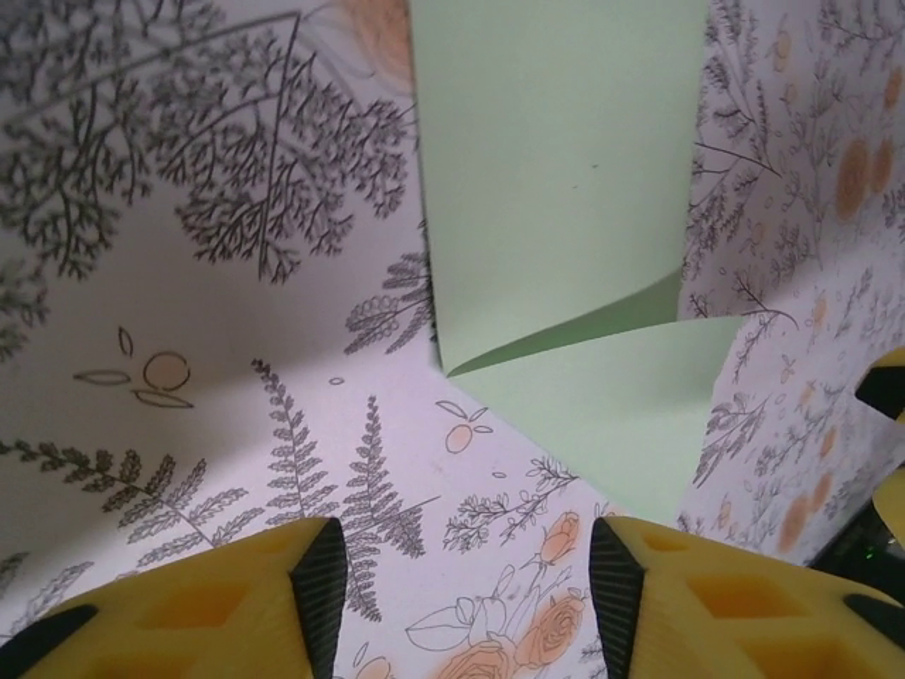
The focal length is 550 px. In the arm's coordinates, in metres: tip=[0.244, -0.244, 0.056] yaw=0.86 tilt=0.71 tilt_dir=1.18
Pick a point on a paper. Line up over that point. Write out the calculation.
Paper: pixel (557, 147)
Going straight down, the gripper lands at: (351, 458)
Offset right in the image ~ 0.064 m
Offset up in the image ~ 0.070 m
Image right, in the arm's axes = (cos(yaw), sin(yaw)) = (cos(0.86), sin(0.86)) = (0.652, 0.758)
Image up, in the arm's axes = (-sin(yaw), cos(yaw)) = (-0.758, 0.652)
Move = offset right * image right + offset up * image up = 0.064 * (0.652, 0.758) + 0.070 * (-0.758, 0.652) = (-0.011, 0.094) m
Goal = tip + move = (0.244, -0.244) + (-0.011, 0.094) = (0.233, -0.150) m
Distance to move = sqrt((-0.011)**2 + 0.094**2) = 0.095 m
Lined up before moving (within 0.02 m)? 0.095 >= 0.02, so no
